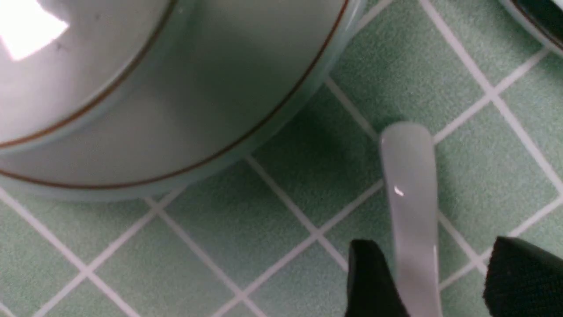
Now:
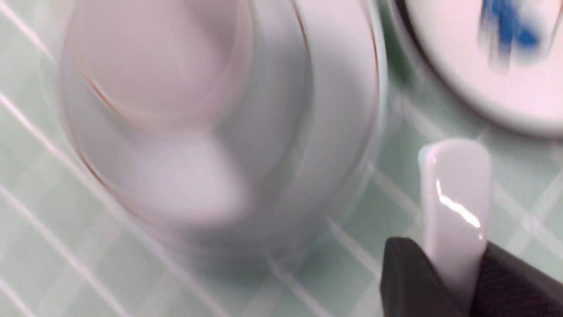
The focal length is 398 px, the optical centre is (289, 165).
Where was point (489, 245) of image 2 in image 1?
on the gripper
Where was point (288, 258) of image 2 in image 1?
[179, 213]
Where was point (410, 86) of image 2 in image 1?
out of view
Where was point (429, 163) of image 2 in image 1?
moved
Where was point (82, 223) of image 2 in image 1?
out of view
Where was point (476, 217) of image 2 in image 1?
moved
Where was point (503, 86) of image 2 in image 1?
out of view
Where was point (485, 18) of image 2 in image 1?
out of view
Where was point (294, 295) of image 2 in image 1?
[183, 263]
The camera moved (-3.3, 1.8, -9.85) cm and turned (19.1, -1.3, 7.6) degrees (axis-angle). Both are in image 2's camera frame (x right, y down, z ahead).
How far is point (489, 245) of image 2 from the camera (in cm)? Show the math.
Match in image 1: it moves with the camera, so can't triangulate
Depth by eye ≈ 10.3 cm
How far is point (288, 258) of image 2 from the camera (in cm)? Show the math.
Match in image 1: (179, 213)
Lens distortion: small
With the camera's turn undone = (179, 213) rotated by (-19.1, 1.3, -7.6) degrees = (195, 374)
Disparity in y = 374 − 258 = 116 px
Pixels from centre = 374 − 165 = 209 px
Depth = (focal length × move down − pixels from centre × move ahead) ÷ disparity = (398 × 1.8 − 209 × (-9.85)) ÷ 116 = (716.4 − (-2058.65)) ÷ 116 = 2775.05 ÷ 116 = 23.9 cm
